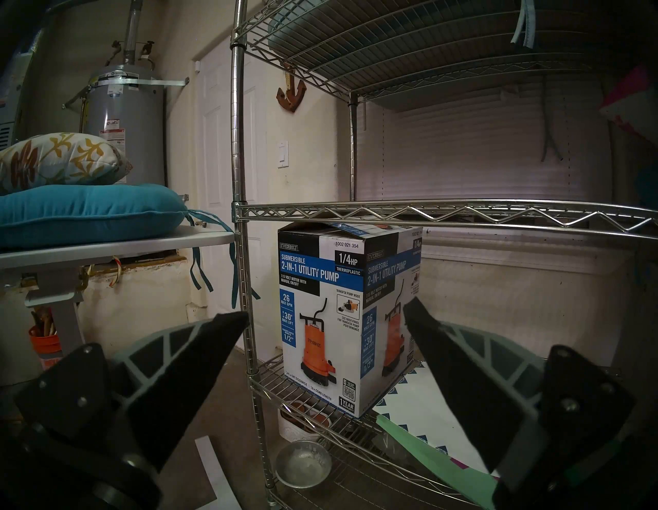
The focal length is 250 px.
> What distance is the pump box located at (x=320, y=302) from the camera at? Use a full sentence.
Judging by eye, the pump box located at (x=320, y=302) is 440 mm from the camera.
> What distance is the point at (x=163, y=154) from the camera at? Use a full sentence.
Judging by eye, the point at (x=163, y=154) is 1958 mm from the camera.
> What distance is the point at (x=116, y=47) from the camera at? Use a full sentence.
Judging by eye, the point at (x=116, y=47) is 1673 mm from the camera.
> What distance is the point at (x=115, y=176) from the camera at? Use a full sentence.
Judging by eye, the point at (x=115, y=176) is 387 mm from the camera.
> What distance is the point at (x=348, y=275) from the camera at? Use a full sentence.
Judging by eye, the point at (x=348, y=275) is 392 mm from the camera.
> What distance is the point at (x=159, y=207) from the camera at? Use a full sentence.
Judging by eye, the point at (x=159, y=207) is 381 mm from the camera.
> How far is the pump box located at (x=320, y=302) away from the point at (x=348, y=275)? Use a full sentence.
The segment joining the pump box located at (x=320, y=302) and the point at (x=348, y=275) has a length of 84 mm.
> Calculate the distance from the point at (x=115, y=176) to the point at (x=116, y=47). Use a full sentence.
The point at (x=115, y=176) and the point at (x=116, y=47) sit about 2651 mm from each other.
